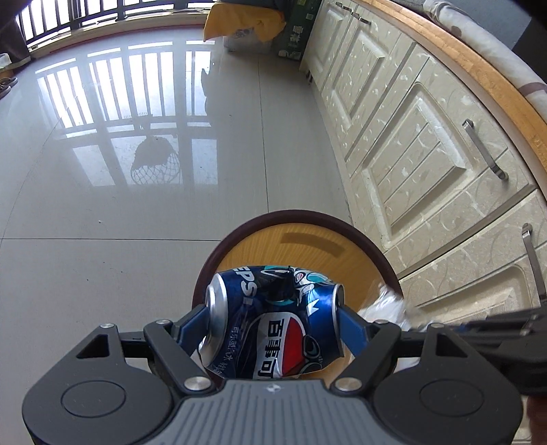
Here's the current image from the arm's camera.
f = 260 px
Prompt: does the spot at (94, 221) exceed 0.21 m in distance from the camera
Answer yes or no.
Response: yes

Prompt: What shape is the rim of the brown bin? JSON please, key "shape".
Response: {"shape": "round"}

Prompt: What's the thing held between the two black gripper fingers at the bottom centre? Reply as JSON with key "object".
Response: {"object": "crushed Pepsi can"}

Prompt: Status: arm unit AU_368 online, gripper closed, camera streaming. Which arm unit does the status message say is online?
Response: The arm unit online is AU_368.

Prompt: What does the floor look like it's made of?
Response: It looks like glossy tile.

